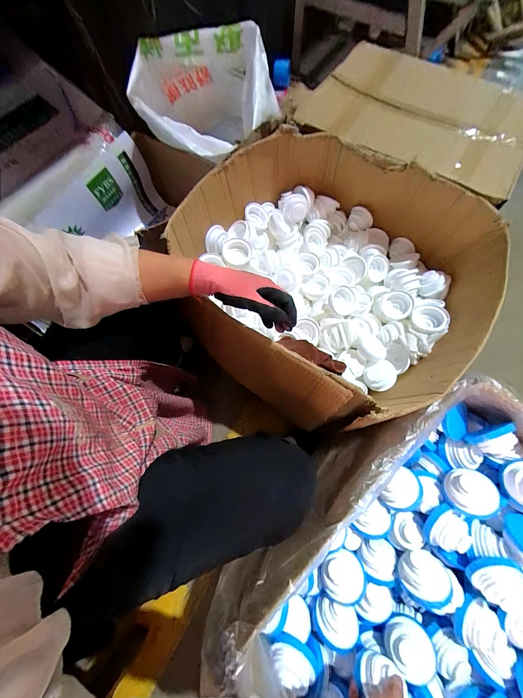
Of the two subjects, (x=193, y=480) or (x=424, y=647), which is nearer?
(x=193, y=480)

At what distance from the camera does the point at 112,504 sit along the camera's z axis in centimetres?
26.5

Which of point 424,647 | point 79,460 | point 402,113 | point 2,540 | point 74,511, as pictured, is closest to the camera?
point 2,540

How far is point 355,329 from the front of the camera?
67.3 centimetres

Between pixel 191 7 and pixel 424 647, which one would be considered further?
pixel 191 7

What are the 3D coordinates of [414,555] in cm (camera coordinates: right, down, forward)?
(27.3, 36.9, 46.2)

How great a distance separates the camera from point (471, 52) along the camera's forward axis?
1.70 metres

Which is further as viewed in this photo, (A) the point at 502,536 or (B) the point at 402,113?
(B) the point at 402,113

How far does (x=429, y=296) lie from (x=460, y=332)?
7.05 inches

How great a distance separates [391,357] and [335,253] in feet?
1.11

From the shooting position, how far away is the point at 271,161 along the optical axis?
2.225ft

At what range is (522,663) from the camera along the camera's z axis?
0.43 metres

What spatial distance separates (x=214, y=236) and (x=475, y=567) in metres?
0.83

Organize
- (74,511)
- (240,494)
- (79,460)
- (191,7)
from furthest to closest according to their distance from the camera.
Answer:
(191,7), (240,494), (79,460), (74,511)

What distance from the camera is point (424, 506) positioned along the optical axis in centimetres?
48.1

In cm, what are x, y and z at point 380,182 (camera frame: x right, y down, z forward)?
(30.7, -43.0, 66.9)

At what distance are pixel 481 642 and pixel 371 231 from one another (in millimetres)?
908

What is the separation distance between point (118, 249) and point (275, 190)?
563 millimetres

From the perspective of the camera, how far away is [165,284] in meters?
0.39

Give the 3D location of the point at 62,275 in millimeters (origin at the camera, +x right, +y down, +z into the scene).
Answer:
(-253, -93, 328)

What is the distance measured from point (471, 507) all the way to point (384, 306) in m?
0.46

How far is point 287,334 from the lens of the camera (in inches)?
24.60

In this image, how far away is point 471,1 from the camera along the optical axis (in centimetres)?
124.6
